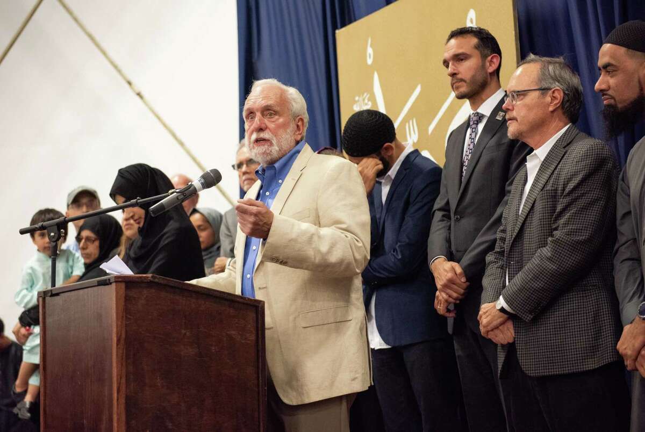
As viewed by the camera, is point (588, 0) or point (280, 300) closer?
point (280, 300)

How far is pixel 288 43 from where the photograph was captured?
5434 mm

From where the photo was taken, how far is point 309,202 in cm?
248

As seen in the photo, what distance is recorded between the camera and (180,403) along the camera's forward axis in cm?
194

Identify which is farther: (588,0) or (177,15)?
(177,15)

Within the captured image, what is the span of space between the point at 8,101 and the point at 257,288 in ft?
20.0

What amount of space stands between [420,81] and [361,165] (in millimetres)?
841

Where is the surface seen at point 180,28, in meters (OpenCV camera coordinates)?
(-1.34, -1.76, 6.86)

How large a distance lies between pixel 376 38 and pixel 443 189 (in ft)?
5.11

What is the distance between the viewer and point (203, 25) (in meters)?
6.67

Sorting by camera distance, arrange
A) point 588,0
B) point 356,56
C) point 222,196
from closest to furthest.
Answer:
point 588,0 → point 356,56 → point 222,196

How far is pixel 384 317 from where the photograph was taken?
10.5ft

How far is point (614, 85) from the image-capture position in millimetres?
2570

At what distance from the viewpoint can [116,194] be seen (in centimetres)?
365

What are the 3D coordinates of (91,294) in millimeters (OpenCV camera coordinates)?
(-617, 209, 1953)

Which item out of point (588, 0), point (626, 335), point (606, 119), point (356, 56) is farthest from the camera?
point (356, 56)

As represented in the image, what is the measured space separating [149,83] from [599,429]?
18.9 feet

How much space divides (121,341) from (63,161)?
5975 millimetres

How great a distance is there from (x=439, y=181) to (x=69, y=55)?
524 centimetres

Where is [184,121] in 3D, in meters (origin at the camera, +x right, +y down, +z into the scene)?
(-1.28, -0.88, 6.76)

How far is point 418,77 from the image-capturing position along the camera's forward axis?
4.02 metres

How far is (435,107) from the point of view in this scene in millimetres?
3885

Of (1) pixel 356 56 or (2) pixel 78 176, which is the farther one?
(2) pixel 78 176
